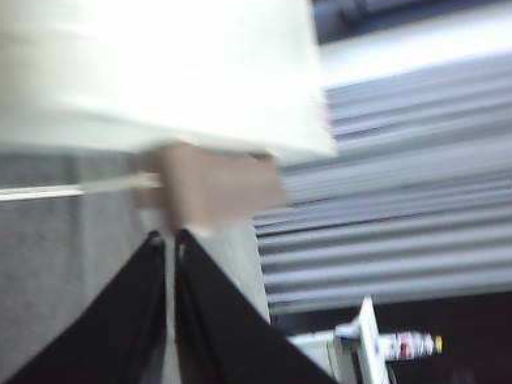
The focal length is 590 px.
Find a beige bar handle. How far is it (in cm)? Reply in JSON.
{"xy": [213, 184], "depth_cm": 18.9}
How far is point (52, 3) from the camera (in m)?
0.116
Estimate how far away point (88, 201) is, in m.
0.503
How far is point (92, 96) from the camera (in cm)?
12.1
